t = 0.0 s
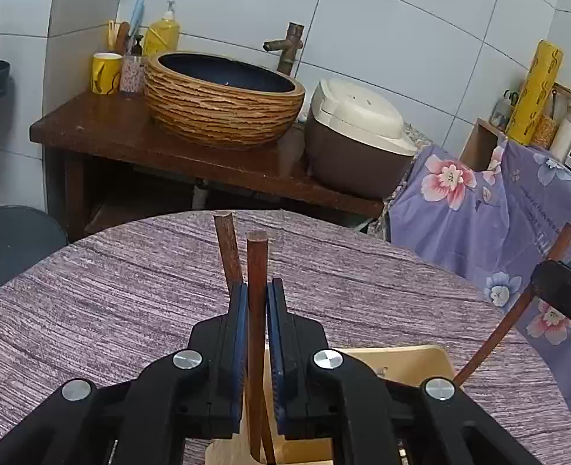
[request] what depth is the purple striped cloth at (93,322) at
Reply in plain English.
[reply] Its depth is about 12.6 in.
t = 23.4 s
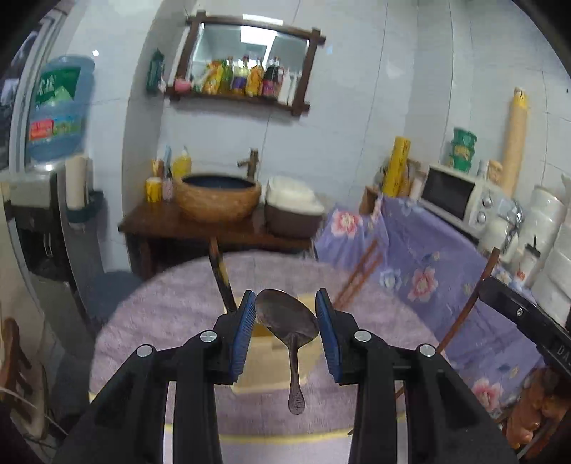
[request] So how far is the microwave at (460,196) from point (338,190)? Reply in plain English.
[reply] Roughly 29.3 in.
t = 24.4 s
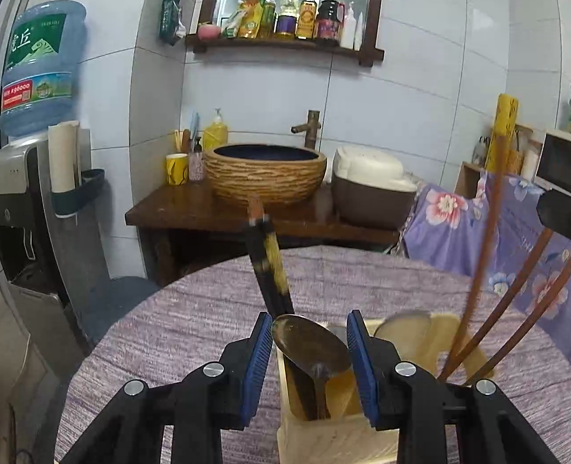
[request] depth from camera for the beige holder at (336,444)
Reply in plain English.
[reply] That's 4.9 in.
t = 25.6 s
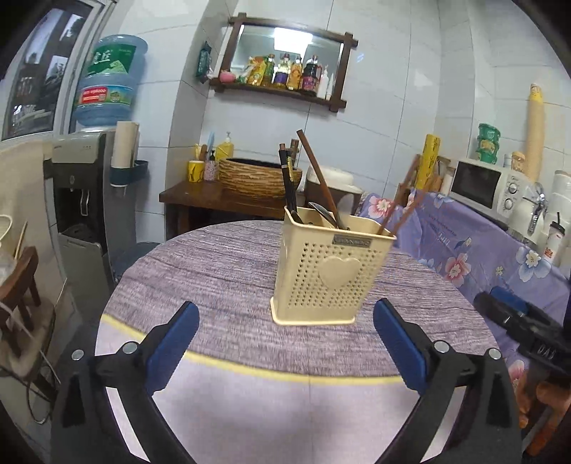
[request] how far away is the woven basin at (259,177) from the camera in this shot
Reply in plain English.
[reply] The depth is 31.8 in.
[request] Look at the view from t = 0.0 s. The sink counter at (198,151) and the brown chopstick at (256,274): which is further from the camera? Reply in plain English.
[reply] The sink counter, by depth.
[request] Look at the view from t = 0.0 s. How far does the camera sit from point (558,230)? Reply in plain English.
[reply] About 29.1 in.
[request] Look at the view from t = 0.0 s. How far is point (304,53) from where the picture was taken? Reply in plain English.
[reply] It's roughly 38.9 in from the lens.
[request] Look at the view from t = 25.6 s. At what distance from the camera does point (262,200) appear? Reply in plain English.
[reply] Roughly 34.3 in.
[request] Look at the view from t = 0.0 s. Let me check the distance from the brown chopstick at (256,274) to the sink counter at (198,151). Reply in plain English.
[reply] It's about 24.7 in.
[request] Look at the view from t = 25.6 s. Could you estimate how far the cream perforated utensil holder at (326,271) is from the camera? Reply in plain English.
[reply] 10.3 in or so.
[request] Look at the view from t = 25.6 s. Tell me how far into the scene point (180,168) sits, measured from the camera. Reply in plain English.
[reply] 36.0 in.
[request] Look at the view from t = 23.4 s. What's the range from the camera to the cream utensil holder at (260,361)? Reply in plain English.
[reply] It's roughly 9.7 in from the lens.
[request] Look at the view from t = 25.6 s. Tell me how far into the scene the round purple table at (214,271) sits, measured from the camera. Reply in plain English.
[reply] About 14.9 in from the camera.
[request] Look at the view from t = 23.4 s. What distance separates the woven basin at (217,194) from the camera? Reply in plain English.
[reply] Approximately 29.4 in.
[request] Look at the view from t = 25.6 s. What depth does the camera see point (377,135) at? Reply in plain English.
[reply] I'd say 45.5 in.
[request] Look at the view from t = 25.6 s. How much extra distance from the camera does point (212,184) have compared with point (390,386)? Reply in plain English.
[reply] Approximately 31.2 in.
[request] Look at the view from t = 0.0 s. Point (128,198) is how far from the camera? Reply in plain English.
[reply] Depth: 36.9 in.
